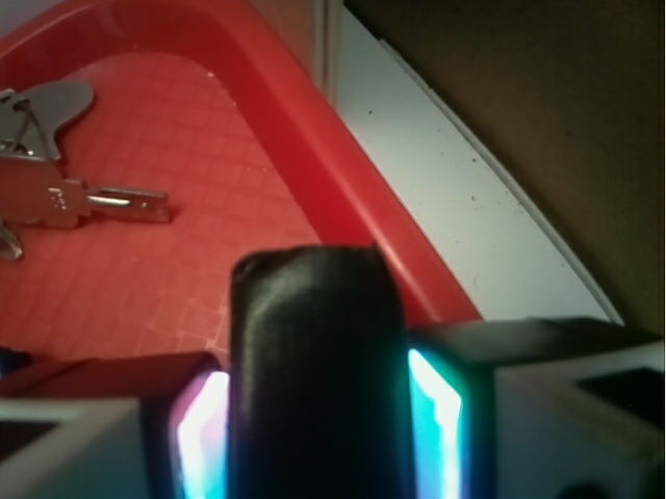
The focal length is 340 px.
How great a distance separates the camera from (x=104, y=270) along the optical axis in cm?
8.0

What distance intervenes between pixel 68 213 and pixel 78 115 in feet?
0.11

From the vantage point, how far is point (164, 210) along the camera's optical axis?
3.22 inches

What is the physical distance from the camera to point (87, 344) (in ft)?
0.25

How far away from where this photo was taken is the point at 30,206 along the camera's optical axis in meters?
0.08

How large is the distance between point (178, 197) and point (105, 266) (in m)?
0.02

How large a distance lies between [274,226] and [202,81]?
0.05 meters

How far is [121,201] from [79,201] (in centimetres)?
1.0

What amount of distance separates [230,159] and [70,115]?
0.05 meters

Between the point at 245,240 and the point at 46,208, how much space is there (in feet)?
0.16

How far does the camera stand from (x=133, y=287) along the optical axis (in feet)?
0.26

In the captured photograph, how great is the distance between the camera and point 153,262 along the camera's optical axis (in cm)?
8.1

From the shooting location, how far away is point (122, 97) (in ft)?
0.32

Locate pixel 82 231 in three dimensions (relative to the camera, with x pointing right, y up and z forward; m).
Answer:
(-0.059, 0.006, 0.083)

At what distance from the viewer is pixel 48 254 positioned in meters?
0.08

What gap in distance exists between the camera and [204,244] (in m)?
0.08

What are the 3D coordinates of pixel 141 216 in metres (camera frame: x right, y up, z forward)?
(-0.043, 0.009, 0.082)

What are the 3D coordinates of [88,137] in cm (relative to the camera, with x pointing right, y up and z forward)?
(-6.4, 3.3, 9.2)
